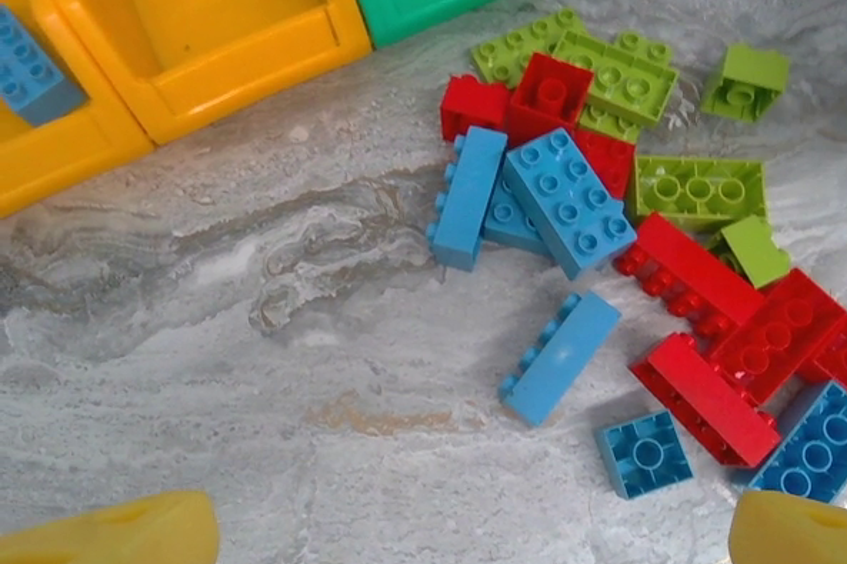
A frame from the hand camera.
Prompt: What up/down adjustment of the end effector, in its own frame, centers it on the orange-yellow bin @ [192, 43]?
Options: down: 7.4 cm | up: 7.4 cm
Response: up: 7.4 cm

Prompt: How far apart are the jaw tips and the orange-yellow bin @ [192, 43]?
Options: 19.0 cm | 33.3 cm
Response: 33.3 cm

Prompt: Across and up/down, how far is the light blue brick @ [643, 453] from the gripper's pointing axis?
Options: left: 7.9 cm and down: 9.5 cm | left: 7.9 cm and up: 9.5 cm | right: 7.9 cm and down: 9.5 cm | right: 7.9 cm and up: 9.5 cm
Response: right: 7.9 cm and down: 9.5 cm

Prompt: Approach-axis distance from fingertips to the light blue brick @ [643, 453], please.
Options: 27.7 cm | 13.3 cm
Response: 13.3 cm

